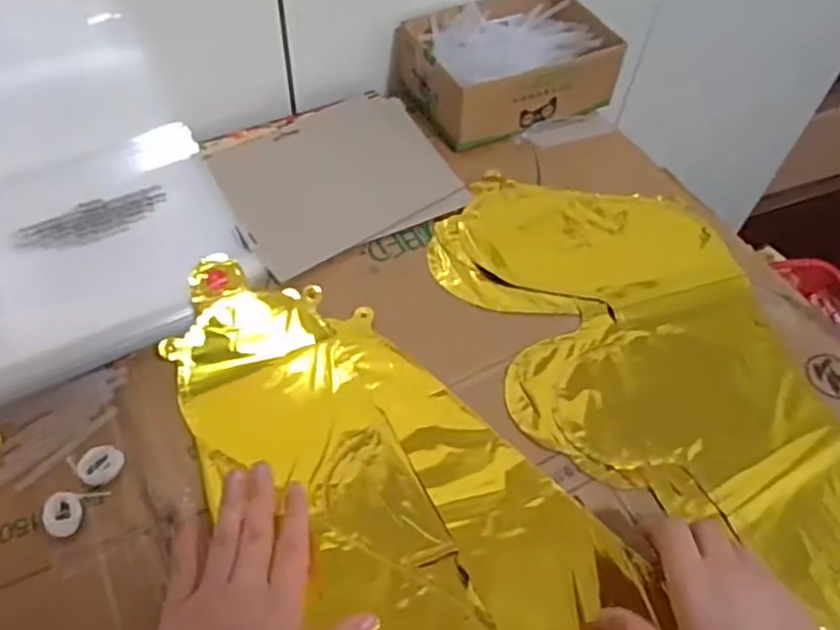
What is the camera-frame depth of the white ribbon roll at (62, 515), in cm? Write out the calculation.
Edges: (62, 491), (62, 539)
Physical span across the line of sight ≈ 3.0 cm
Span in the image = 539 - 491 = 48 px
Focal length ≈ 680 px
Depth = focal length * physical span / span in the image = 680 * 3.0 / 48 = 42.5 cm
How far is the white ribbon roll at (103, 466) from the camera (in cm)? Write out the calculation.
Edges: (75, 466), (124, 466)
Physical span across the line of sight ≈ 3.2 cm
Span in the image = 124 - 75 = 49 px
Depth = focal length * physical span / span in the image = 680 * 3.2 / 49 = 44.4 cm
